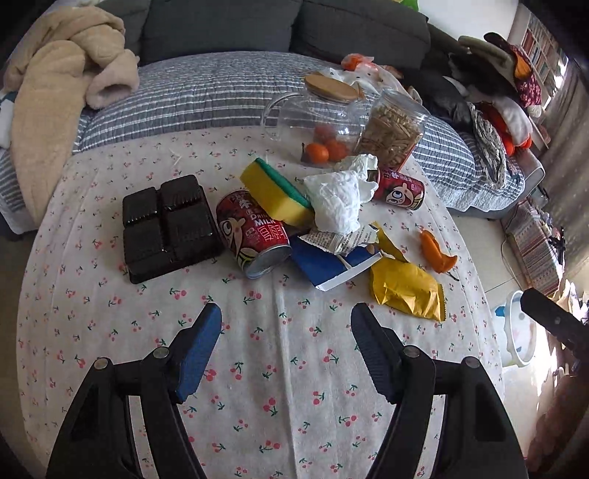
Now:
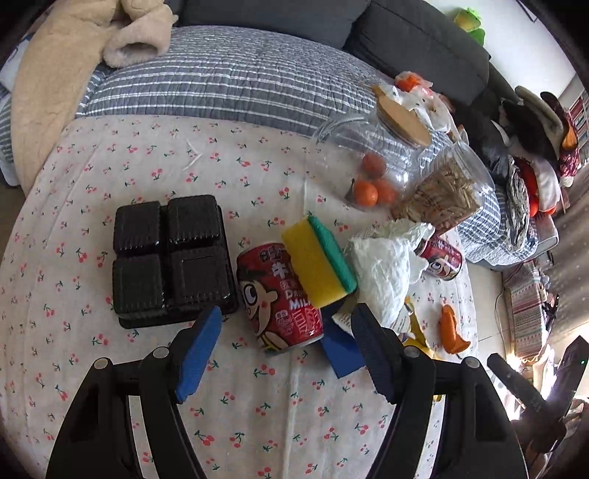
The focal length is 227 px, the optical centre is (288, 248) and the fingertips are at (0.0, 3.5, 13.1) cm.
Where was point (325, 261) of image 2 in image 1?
[272, 183]
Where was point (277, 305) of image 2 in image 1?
[245, 226]
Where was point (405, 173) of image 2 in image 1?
[345, 127]
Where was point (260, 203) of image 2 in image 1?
[232, 178]
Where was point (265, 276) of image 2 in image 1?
[236, 212]
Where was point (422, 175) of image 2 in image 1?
[363, 125]
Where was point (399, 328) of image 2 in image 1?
[365, 240]
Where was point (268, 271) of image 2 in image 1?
[236, 207]
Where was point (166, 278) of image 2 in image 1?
[164, 232]
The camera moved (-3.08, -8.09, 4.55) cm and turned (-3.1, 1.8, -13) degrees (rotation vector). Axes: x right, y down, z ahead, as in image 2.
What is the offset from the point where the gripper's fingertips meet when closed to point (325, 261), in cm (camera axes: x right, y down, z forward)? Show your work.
In image 1: (272, 183)
Lens distortion: small
Without the rotation = (272, 183) rotated by (3.1, -1.8, 13) degrees = (281, 167)
Parallax in y = 167 - 261 = -94 px
Pixels from centre = 167 - 248 = -81 px
Depth = (focal length * move down - pixels from centre * move ahead) / parallax = (227 * (-8.09) - (-81) * 4.55) / (-94) = (-1836.43 - (-368.55)) / (-94) = -1467.88 / (-94) = 15.6 cm
Right of the camera = (x - centre x) * depth / focal length = (325 - 288) * 15.6 / 227 = 2.5 cm
Down from the camera = (y - centre y) * depth / focal length = (261 - 248) * 15.6 / 227 = 0.9 cm
Offset = (right, down, depth) - fingertips = (2.5, 0.9, 15.6) - (0.0, 3.5, 13.1) = (2.5, -2.6, 2.5) cm
Would closing now pinch that exact spot? no
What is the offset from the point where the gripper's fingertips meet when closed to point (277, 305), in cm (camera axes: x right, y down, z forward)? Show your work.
In image 1: (245, 226)
Lens distortion: small
Without the rotation = (245, 226) rotated by (3.1, -1.8, 13) degrees = (245, 203)
Parallax in y = 203 - 305 = -102 px
Pixels from centre = 203 - 248 = -45 px
Depth = (focal length * move down - pixels from centre * move ahead) / parallax = (227 * (-8.09) - (-45) * 4.55) / (-102) = (-1836.43 - (-204.75)) / (-102) = -1631.68 / (-102) = 16.0 cm
Right of the camera = (x - centre x) * depth / focal length = (277 - 288) * 16.0 / 227 = -0.8 cm
Down from the camera = (y - centre y) * depth / focal length = (305 - 248) * 16.0 / 227 = 4.0 cm
Offset = (right, down, depth) - fingertips = (-0.8, 4.0, 16.0) - (0.0, 3.5, 13.1) = (-0.8, 0.5, 2.9) cm
Would closing now pinch that exact spot? no
